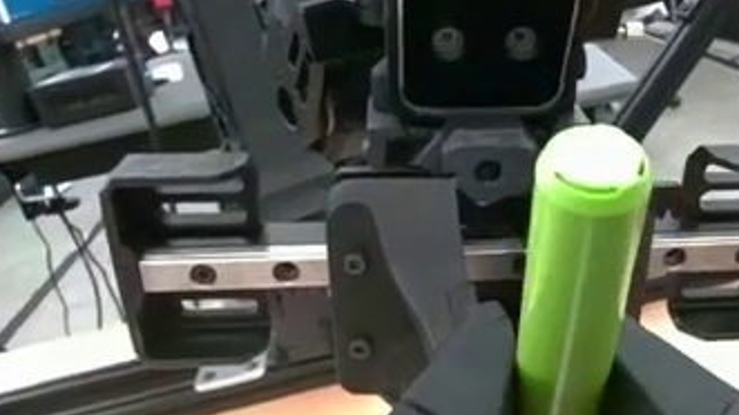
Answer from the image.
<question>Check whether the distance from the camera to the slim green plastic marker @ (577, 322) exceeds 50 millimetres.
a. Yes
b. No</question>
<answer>a</answer>
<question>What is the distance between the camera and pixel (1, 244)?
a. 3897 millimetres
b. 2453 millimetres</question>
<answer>a</answer>
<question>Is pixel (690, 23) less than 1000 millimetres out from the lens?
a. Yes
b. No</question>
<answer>a</answer>
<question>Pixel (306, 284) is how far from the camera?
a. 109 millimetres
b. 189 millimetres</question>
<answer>b</answer>
